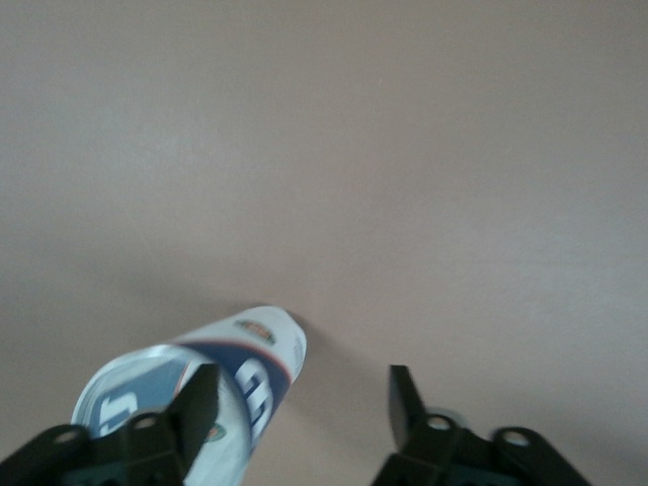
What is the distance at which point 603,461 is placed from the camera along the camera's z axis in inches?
13.36

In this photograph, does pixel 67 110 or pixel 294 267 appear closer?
pixel 294 267

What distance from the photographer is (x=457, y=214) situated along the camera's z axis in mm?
358

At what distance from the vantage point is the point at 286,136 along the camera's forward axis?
0.374 meters

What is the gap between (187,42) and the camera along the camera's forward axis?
386mm

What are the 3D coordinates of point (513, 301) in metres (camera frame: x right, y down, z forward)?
(0.168, 0.048, 0.351)

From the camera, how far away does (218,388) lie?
0.163m

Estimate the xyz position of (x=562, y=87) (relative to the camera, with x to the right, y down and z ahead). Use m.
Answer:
(0.214, -0.145, 0.354)

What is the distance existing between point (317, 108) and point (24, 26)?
317 millimetres

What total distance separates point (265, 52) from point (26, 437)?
0.446 metres

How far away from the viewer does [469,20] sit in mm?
362

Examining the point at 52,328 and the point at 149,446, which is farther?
the point at 52,328

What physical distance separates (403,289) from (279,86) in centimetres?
22.5

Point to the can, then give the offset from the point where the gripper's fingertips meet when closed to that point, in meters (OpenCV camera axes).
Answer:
(248, 370), offset (-0.029, -0.001, 0.031)

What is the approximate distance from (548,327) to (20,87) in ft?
1.856

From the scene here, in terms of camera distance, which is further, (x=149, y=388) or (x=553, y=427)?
(x=553, y=427)

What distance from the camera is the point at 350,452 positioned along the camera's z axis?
35.9 cm

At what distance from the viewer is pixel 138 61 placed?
1.279 ft
